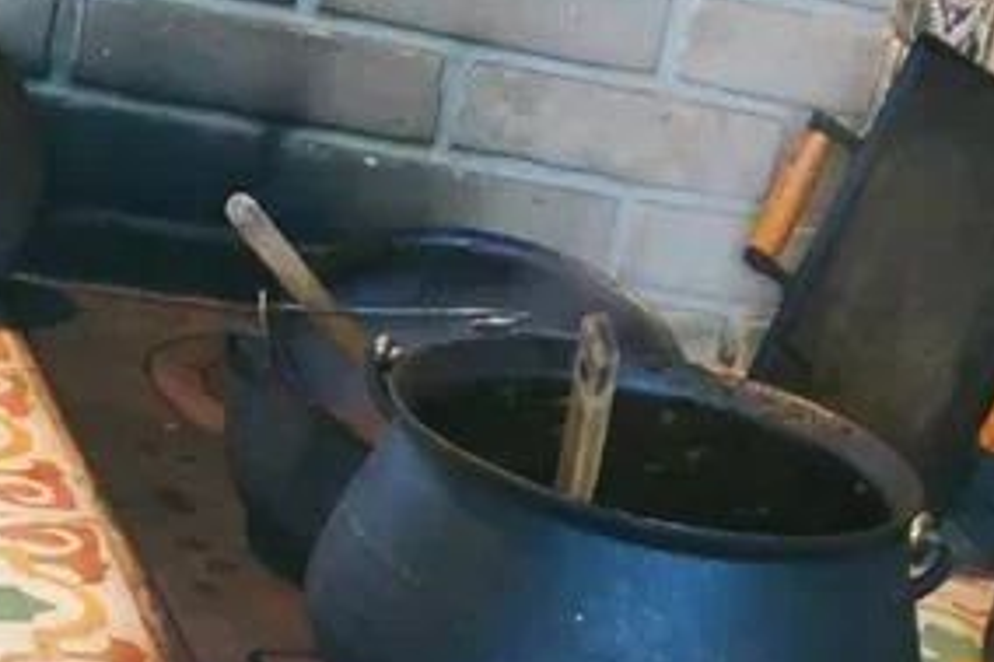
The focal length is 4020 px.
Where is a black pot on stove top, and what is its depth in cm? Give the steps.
Pixel: (624, 597)
Edges: (323, 541), (918, 660)
Apparent size = sqrt((918 - 323)**2 + (660 - 541)**2) = 607 px
True size ~ 27.9 cm
Depth = focal length * true size / apparent size = 4020 * 27.9 / 607 = 184.8 cm
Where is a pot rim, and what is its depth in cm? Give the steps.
Pixel: (729, 408)
Edges: (393, 401), (918, 506)
Apparent size = sqrt((918 - 393)**2 + (506 - 401)**2) = 535 px
True size ~ 26.1 cm
Depth = focal length * true size / apparent size = 4020 * 26.1 / 535 = 196.1 cm
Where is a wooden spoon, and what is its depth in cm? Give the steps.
Pixel: (589, 411)
Edges: (575, 502), (600, 313)
Apparent size = sqrt((600 - 575)**2 + (502 - 313)**2) = 191 px
True size ~ 8.6 cm
Depth = focal length * true size / apparent size = 4020 * 8.6 / 191 = 181.0 cm
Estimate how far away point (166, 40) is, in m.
2.37
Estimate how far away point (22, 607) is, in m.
2.02
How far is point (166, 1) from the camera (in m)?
2.35
